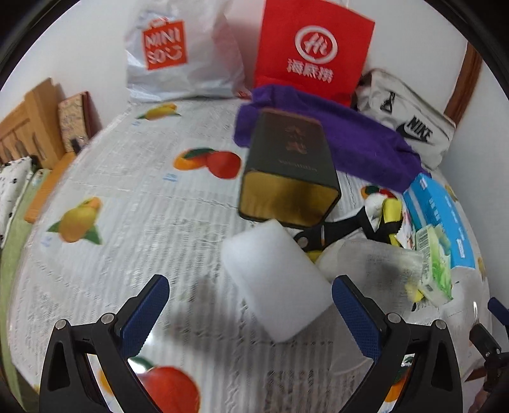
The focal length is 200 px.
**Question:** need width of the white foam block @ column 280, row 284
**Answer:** around 53 millimeters

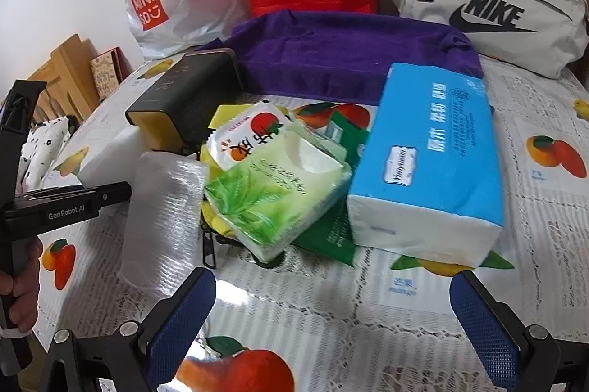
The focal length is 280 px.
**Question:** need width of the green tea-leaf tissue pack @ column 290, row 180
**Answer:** around 56 millimeters

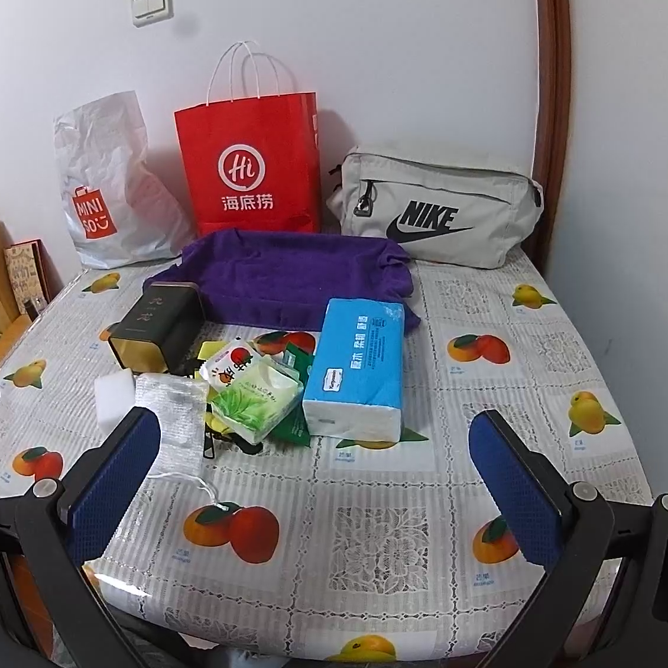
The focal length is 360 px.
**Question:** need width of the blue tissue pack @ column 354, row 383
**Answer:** around 84 millimeters

